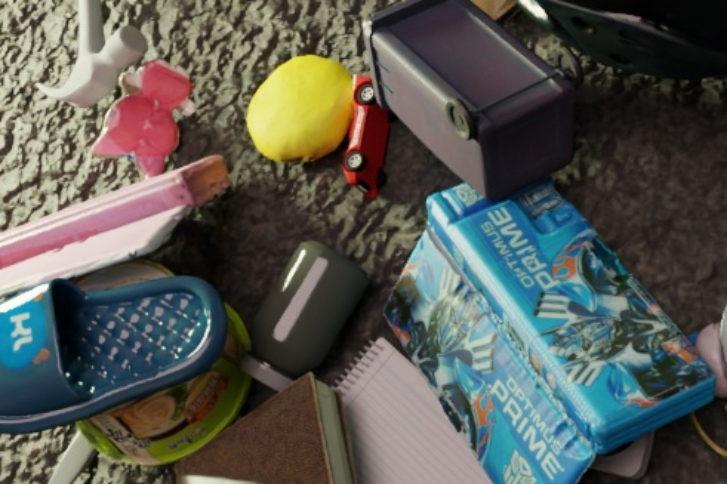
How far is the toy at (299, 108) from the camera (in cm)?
106.7
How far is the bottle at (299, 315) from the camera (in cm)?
100.4
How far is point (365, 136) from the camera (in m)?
1.028
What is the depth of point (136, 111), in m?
1.087
